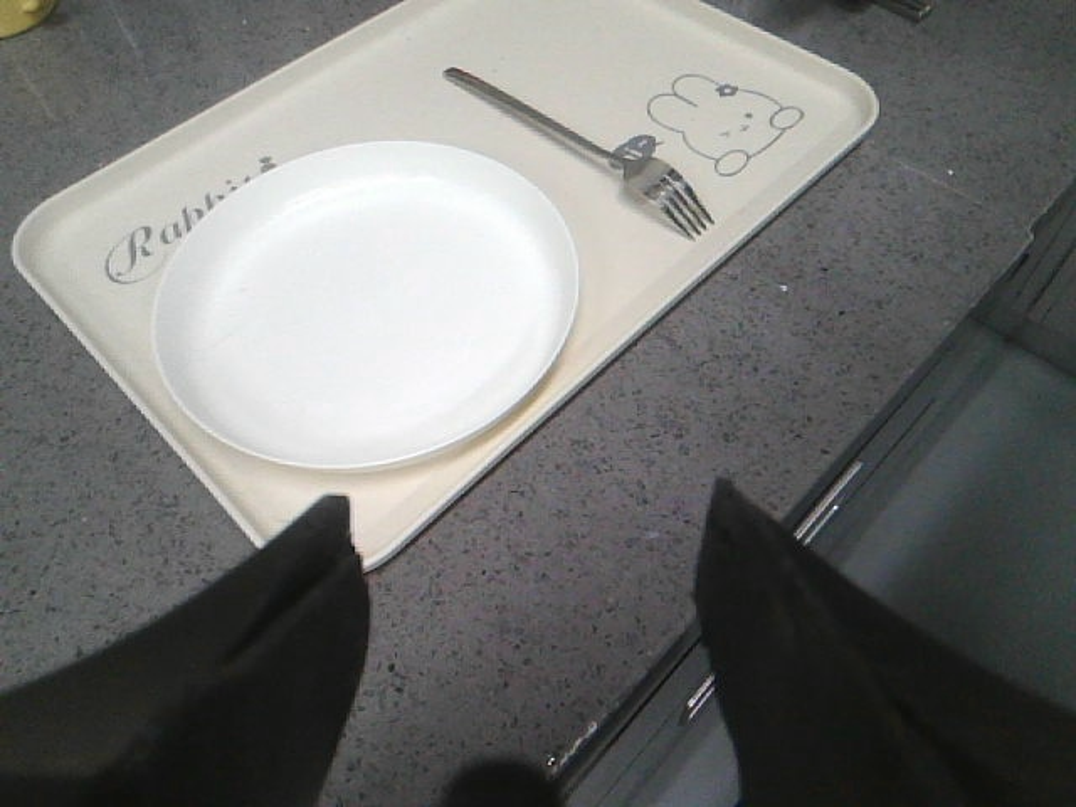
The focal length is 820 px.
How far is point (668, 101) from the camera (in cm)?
45.0
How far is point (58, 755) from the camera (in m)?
0.06
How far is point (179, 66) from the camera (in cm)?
49.3
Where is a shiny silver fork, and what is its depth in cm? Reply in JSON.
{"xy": [651, 180], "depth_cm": 39.4}
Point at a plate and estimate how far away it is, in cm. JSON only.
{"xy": [372, 301], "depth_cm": 37.4}
